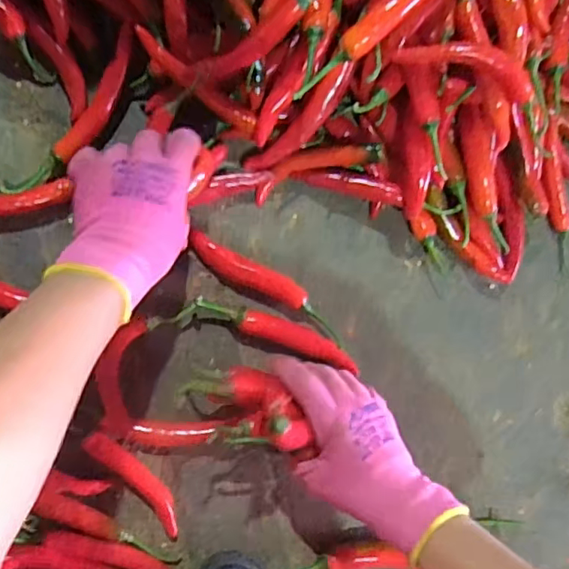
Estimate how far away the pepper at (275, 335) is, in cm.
50.5
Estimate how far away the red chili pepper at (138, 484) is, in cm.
48.9
